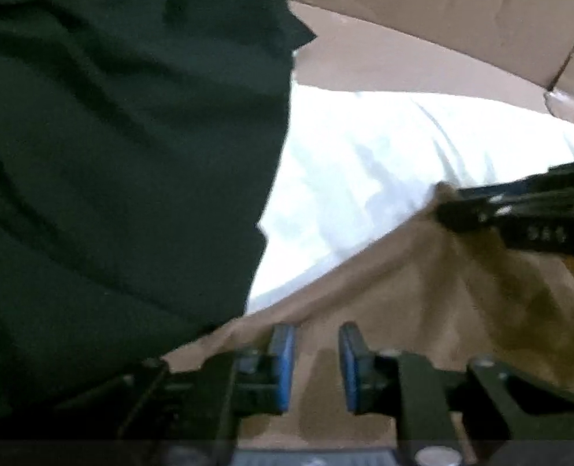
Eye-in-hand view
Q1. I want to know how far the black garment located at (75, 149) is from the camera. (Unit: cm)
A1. 13.3 centimetres

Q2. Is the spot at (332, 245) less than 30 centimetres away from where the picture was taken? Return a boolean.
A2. True

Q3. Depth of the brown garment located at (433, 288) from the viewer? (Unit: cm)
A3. 19.4 centimetres

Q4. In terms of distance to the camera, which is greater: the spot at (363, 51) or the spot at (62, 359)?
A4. The spot at (363, 51)

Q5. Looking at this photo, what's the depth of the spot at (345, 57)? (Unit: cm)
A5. 30.6 centimetres

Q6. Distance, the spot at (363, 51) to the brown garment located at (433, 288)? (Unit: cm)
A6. 20.9 centimetres

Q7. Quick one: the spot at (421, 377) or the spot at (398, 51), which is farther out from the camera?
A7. The spot at (398, 51)

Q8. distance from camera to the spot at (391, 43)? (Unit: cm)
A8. 33.0 centimetres

